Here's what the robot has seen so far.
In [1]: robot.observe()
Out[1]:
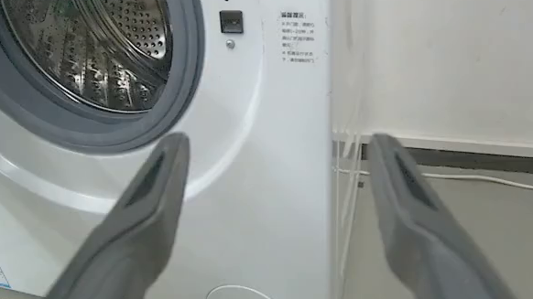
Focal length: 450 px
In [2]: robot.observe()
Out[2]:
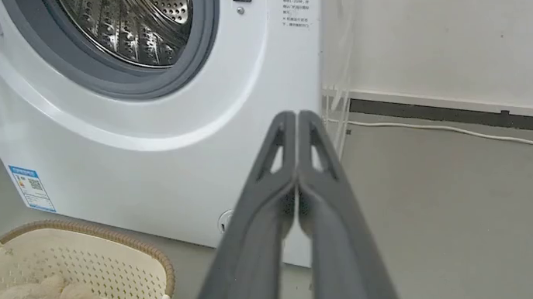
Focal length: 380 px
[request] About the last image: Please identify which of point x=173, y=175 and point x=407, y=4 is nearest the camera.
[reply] point x=173, y=175
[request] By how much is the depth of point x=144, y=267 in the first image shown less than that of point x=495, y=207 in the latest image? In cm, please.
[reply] 66.5 centimetres
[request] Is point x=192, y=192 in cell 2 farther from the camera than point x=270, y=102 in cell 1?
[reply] yes
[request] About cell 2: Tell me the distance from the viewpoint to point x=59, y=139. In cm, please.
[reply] 63.9 centimetres
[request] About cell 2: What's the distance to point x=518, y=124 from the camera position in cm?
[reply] 91.1 centimetres
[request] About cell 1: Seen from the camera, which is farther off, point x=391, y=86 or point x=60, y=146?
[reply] point x=391, y=86
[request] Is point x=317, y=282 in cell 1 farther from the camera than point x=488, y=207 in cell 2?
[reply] no
